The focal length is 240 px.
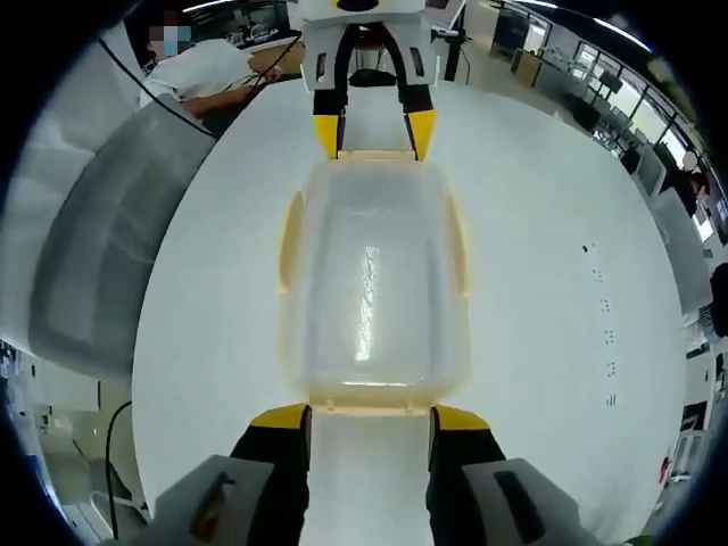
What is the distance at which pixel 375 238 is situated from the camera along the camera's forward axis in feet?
0.725

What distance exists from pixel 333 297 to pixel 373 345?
0.171ft

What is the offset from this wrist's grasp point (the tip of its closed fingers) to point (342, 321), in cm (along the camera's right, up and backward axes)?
(-3.0, 3.1, -6.8)

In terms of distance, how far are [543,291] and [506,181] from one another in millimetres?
162

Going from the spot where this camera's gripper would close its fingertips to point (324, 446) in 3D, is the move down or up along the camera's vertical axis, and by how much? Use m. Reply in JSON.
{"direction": "down", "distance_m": 0.071}

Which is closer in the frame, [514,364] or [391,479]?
[391,479]

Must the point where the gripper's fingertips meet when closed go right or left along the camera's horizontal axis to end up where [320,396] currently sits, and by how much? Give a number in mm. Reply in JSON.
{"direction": "left", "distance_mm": 48}

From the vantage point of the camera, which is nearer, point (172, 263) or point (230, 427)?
point (230, 427)

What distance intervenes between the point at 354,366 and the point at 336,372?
1.5 centimetres

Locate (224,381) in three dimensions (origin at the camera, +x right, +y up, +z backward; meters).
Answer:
(-0.129, -0.082, -0.181)

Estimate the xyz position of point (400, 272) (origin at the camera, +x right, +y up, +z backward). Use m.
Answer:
(0.031, 0.017, -0.209)

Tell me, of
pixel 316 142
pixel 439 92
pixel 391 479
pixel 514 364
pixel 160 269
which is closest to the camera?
pixel 391 479

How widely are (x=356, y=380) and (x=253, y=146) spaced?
36.2 centimetres

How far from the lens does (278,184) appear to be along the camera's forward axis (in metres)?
0.258

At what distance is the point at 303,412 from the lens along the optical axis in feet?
0.303

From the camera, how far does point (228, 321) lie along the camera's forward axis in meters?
0.200

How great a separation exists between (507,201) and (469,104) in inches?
11.73

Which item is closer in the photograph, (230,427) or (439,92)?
(230,427)

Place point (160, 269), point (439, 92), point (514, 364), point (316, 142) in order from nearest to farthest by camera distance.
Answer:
point (514, 364), point (160, 269), point (316, 142), point (439, 92)

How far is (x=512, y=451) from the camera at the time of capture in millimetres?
154

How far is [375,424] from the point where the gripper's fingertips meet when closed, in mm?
67

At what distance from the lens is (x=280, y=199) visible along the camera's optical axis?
249mm

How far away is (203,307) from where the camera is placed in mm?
205

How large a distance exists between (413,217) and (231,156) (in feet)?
0.984

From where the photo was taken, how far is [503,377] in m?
0.180

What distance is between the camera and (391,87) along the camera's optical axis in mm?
367

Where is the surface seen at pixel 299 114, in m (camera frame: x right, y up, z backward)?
(-0.116, 0.312, -0.325)
